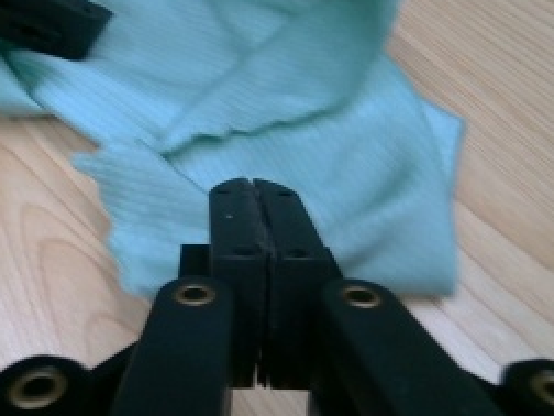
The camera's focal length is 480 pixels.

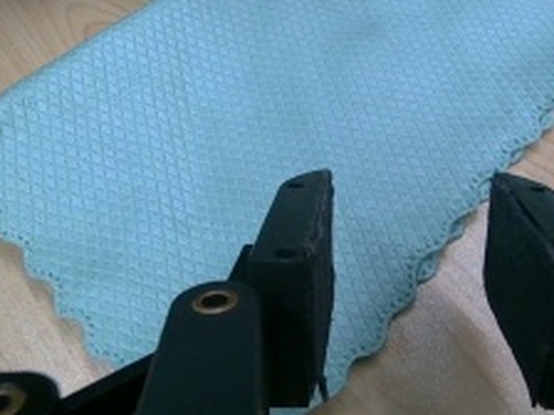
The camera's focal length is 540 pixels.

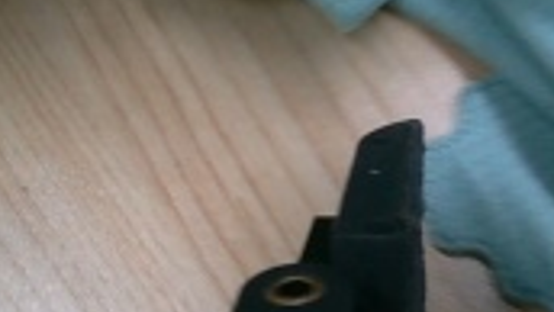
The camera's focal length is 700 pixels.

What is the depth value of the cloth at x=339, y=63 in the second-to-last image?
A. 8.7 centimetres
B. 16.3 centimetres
B.
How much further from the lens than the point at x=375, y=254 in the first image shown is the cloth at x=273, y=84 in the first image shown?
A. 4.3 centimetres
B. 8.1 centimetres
A.
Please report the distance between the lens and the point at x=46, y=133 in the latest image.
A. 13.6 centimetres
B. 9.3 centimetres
A.
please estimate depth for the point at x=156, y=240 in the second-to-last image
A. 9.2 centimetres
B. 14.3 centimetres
B.
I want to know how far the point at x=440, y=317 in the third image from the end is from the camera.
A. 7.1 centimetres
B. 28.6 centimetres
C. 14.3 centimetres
C.
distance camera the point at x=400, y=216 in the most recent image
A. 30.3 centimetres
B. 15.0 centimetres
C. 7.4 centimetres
C.
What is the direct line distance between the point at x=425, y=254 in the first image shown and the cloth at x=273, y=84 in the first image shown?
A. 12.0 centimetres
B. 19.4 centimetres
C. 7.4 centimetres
C.
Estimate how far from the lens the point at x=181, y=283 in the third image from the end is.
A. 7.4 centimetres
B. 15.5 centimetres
A.
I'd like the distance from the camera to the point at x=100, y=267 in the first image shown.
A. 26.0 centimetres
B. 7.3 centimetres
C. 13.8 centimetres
C.
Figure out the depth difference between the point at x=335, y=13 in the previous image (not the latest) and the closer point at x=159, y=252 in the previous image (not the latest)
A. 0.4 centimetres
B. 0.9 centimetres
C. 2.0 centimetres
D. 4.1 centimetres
D.
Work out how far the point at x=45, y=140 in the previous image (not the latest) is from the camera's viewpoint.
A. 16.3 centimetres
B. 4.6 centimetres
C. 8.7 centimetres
A.
